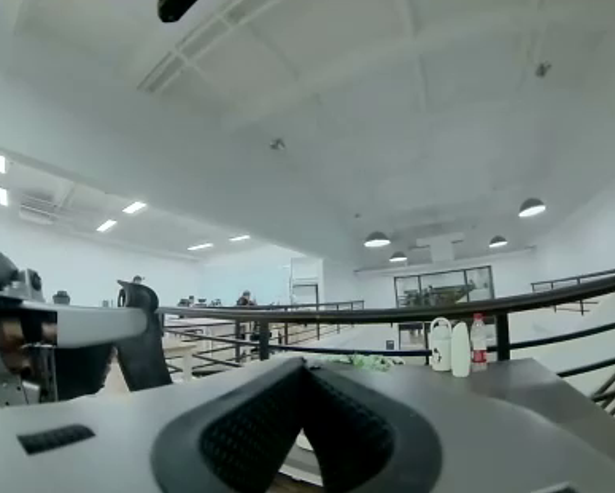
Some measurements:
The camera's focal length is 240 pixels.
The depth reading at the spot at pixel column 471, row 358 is 0.78 m.
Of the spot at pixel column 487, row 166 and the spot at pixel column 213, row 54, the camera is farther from the spot at pixel column 487, row 166.
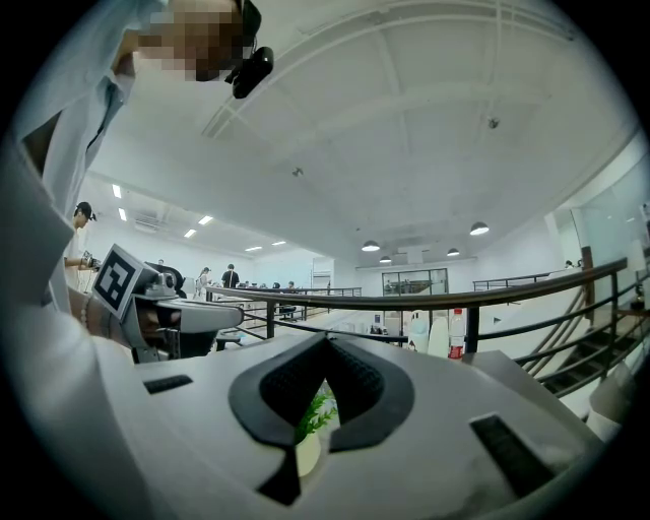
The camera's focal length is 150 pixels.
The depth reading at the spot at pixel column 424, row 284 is 5.49 m.
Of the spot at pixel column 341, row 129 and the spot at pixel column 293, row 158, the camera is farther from the spot at pixel column 293, row 158.
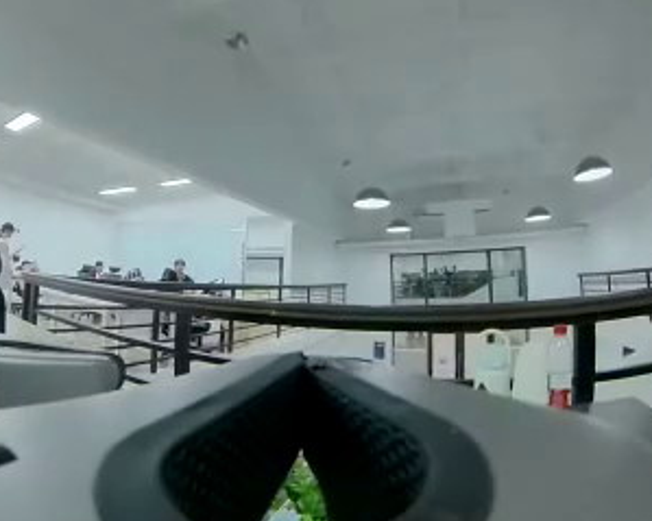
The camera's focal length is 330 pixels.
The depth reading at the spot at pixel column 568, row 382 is 0.65 m.
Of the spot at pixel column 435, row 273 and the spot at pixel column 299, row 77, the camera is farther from the spot at pixel column 435, row 273.
